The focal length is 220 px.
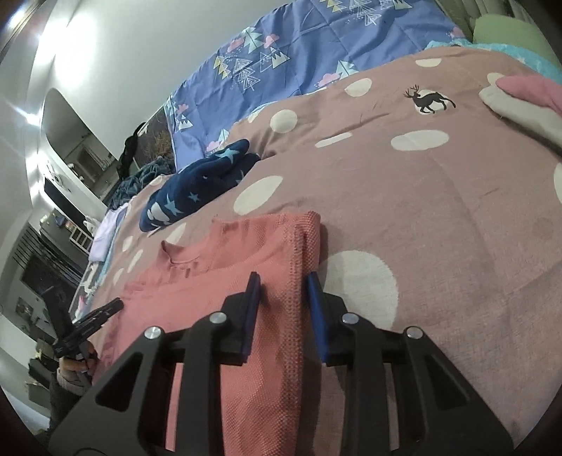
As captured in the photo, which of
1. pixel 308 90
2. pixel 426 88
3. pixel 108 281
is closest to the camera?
pixel 426 88

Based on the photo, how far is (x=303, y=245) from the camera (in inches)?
5.47

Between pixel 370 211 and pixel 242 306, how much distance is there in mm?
106

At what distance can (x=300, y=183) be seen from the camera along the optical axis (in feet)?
0.73

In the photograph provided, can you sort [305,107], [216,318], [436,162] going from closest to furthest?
[216,318] < [436,162] < [305,107]

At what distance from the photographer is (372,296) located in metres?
0.10

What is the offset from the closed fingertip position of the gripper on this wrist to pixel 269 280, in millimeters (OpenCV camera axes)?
(-9, -2, 0)

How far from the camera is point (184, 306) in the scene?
0.585ft

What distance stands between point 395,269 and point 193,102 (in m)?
1.15

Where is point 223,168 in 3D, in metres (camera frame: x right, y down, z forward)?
(-0.118, -0.111, 0.417)

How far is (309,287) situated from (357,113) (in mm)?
382

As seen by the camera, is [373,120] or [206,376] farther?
[373,120]

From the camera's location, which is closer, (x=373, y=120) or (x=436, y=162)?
(x=436, y=162)

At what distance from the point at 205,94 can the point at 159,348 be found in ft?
3.64

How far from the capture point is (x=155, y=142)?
3.588 ft

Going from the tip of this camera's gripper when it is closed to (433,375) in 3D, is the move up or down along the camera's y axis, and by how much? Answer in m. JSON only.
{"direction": "down", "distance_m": 0.019}

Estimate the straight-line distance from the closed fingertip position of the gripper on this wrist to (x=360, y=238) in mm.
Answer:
56

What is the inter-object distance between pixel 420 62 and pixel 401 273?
1.705 ft

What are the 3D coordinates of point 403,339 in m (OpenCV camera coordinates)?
(0.048, 0.046, 0.066)

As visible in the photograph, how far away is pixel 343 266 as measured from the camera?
0.418ft

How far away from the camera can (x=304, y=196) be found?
0.20 m

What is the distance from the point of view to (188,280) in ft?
0.70

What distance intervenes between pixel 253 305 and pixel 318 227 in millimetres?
73

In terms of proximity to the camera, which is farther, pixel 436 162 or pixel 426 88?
pixel 426 88

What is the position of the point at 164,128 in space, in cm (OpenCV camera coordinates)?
(-68.0, -55.3, 102.9)

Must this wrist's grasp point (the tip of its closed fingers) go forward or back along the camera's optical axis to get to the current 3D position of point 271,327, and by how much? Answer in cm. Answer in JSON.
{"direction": "back", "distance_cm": 2.0}

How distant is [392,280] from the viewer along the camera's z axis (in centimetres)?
10.3
